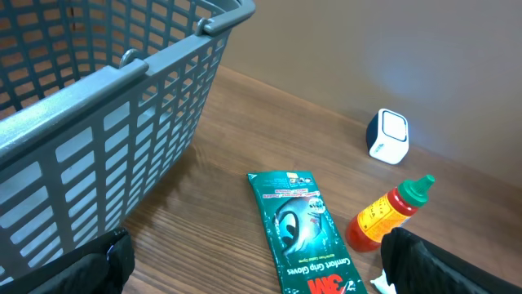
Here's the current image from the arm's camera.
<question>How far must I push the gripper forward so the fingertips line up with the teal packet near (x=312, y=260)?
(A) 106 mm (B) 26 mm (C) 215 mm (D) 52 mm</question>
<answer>C</answer>
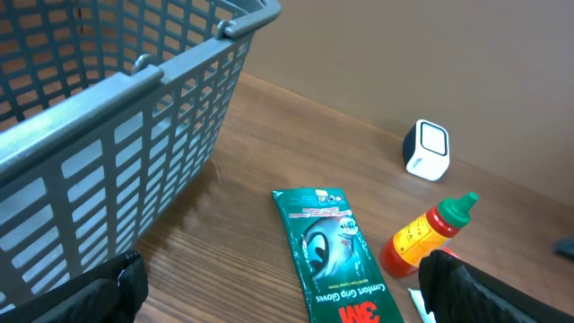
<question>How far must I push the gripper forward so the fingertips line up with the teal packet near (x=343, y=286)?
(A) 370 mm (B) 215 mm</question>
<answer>B</answer>
